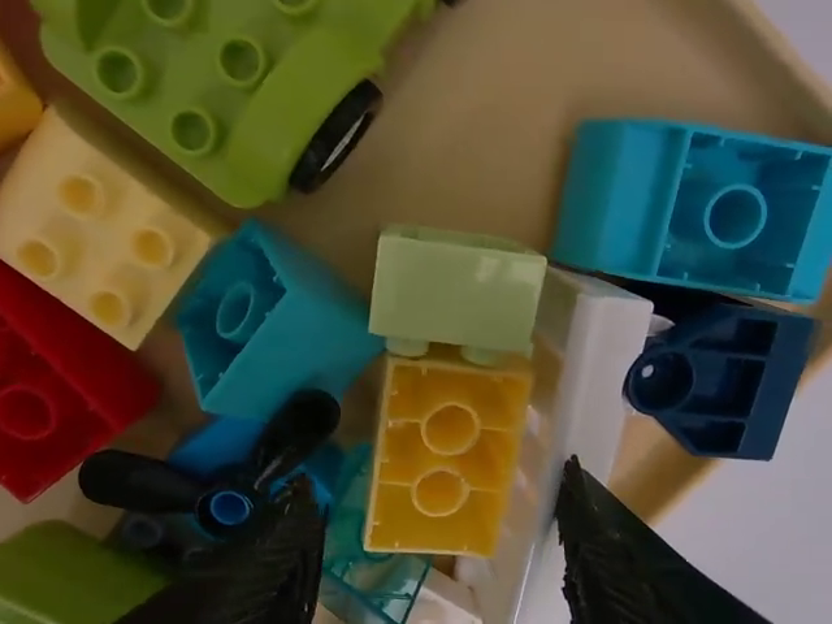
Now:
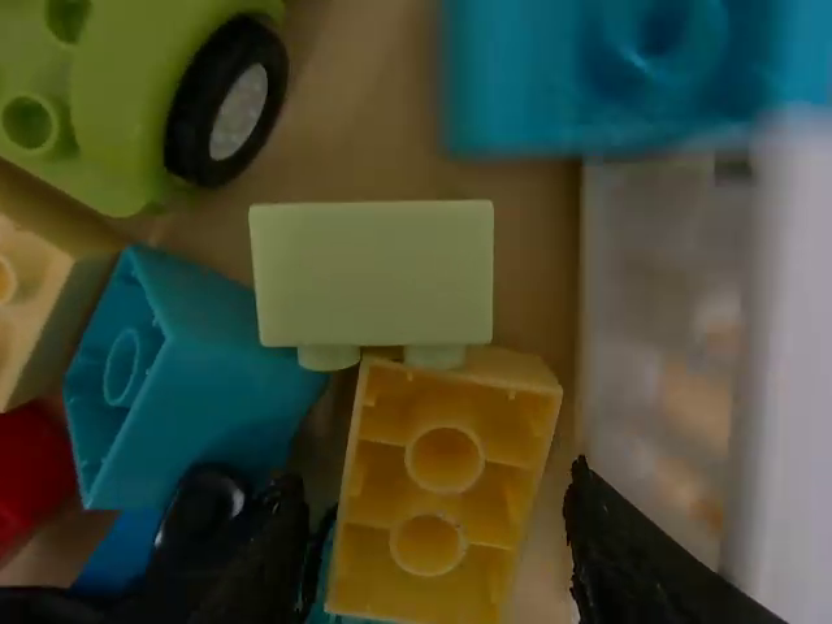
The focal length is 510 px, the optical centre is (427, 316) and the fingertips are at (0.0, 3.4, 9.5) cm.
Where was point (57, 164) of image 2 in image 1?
[202, 163]
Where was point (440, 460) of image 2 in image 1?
[445, 430]
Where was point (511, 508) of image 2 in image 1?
[497, 462]
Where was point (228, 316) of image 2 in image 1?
[320, 284]
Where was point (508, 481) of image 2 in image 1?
[493, 442]
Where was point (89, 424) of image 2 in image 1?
[202, 349]
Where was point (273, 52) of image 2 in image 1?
[376, 103]
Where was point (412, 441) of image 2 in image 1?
[426, 418]
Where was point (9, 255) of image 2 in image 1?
[168, 231]
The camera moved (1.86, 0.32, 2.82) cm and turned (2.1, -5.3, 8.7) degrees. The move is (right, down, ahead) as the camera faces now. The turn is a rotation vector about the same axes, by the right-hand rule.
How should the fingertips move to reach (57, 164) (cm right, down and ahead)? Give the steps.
Same point in image 1: (202, 163)
Lens distortion: small
Corrected for the turn = (202, 163) rotated by (-2.1, 5.3, -8.7) degrees = (240, 219)
Shift in x = 240 − 57 = 183 px
Pixels from centre = 240 − 427 = -187 px
Depth = (focal length × move right − pixels from centre × move ahead) ÷ shift = (510 × 1.86 − (-187) × 2.82) ÷ 183 = (948.6 − (-527.34)) ÷ 183 = 1475.94 ÷ 183 = 8.1 cm
Right of the camera ≈ -6.0 cm
Down from the camera ≈ -2.5 cm
From the fingertips = (right, down, depth) − fingertips = (-6.0, -2.5, 8.1) − (0.0, 3.4, 9.5) = (-6.0, -5.9, -1.4) cm
If I closed now, would that point be between the fingertips? no
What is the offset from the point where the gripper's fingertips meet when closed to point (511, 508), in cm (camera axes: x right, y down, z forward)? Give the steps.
Same point in image 1: (497, 462)
Lens distortion: small
Corrected for the turn = (497, 462) rotated by (-2.1, 5.3, -8.7) degrees = (570, 469)
Shift in x = 570 − 511 = 59 px
Pixels from centre = 570 − 427 = 143 px
Depth = (focal length × move right − pixels from centre × move ahead) ÷ shift = (510 × 1.86 − 143 × 2.82) ÷ 59 = (948.6 − 403.26) ÷ 59 = 545.34 ÷ 59 = 9.2 cm
Right of the camera = (x − centre x) × depth ÷ focal length = (511 − 427) × 9.2 ÷ 510 = 1.5 cm
Down from the camera = (y − centre y) × depth ÷ focal length = (508 − 316) × 9.2 ÷ 510 = 3.5 cm
From the fingertips = (right, down, depth) − fingertips = (1.5, 3.5, 9.2) − (0.0, 3.4, 9.5) = (1.5, 0.1, -0.3) cm
If I closed now, would that point be between the fingertips? yes
